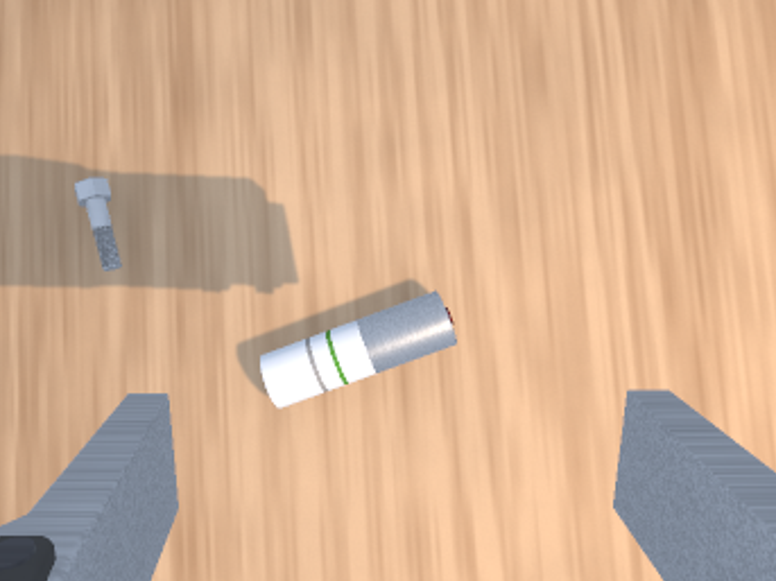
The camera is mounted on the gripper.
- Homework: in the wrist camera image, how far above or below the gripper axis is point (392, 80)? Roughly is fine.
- Up 3 inches
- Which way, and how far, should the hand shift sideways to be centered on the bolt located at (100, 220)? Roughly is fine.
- Left 4 inches
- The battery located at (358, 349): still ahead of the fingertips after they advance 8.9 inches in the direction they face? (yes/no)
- No
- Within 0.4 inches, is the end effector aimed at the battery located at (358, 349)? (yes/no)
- No
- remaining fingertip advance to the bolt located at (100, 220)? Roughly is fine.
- 6 inches
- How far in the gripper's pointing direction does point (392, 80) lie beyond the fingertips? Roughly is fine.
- 6 inches
